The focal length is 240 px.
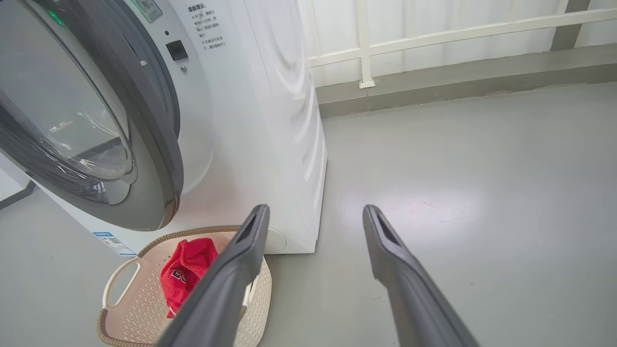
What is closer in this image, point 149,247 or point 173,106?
point 173,106

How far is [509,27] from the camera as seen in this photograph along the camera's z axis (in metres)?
1.00

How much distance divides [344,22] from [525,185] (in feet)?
3.37

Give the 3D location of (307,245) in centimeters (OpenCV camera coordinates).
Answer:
(-0.1, 13.0, 58.1)

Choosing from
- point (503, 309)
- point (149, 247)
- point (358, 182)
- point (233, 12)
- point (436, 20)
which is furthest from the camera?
point (436, 20)

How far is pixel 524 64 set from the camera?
3.393 feet

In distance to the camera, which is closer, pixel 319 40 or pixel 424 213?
pixel 424 213

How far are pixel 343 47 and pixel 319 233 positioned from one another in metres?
1.01

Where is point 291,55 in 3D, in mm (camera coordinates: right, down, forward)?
(-35, -294, 503)

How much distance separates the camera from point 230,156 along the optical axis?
0.41 meters

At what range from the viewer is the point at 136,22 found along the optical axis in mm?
303

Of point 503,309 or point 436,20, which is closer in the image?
point 503,309

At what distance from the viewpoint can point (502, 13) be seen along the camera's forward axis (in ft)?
3.30

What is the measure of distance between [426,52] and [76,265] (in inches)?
69.28

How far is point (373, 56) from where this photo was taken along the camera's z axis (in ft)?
4.01

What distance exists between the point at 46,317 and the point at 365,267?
36.11 inches

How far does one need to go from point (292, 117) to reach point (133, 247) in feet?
1.95

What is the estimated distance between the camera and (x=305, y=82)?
2.084 ft

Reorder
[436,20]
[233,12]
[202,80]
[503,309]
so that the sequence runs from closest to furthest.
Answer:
[233,12] < [202,80] < [503,309] < [436,20]

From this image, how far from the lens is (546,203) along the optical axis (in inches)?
22.58

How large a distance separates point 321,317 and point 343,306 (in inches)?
2.04

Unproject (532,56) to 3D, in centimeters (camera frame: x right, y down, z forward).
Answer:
(109.3, -66.3, 108.3)

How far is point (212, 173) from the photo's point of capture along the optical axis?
0.44m
